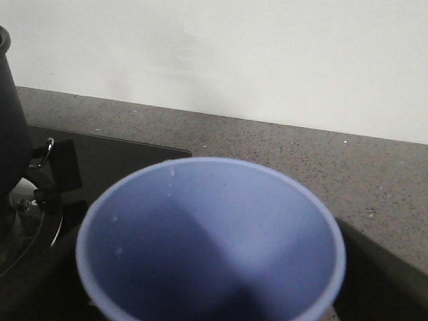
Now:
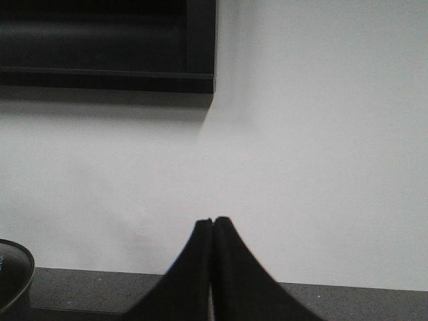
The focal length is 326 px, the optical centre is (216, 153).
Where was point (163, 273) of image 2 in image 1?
[210, 112]
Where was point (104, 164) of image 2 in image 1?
out of view
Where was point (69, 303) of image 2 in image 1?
[98, 130]
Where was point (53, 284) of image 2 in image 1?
[81, 110]
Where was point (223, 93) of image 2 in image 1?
out of view
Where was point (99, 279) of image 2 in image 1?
[135, 111]
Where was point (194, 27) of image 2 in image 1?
out of view
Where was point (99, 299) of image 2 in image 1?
[133, 130]
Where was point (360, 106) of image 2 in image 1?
out of view
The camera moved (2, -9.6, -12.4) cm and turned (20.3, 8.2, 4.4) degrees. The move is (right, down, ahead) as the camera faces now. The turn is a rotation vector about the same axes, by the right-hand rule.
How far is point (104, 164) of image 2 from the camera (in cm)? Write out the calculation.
Match in image 1: out of view, so can't triangulate
Depth: about 51.3 cm
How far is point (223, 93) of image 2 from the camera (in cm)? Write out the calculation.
Match in image 1: out of view, so can't triangulate
Depth: about 49.0 cm
